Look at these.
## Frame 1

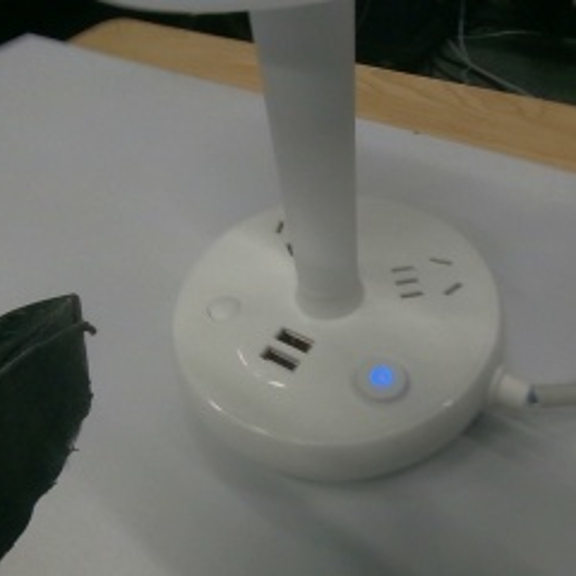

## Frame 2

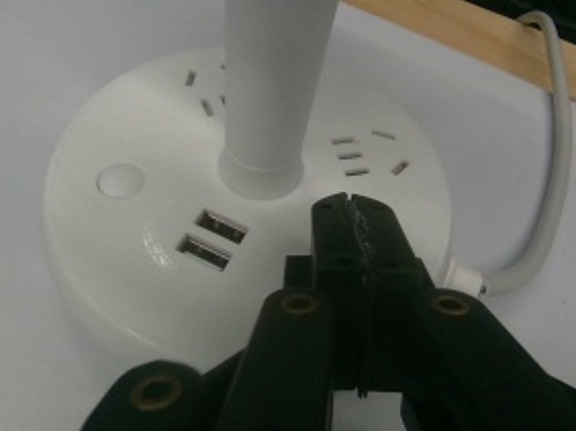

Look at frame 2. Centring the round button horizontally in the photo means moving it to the right.
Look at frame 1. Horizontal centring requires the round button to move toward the left.
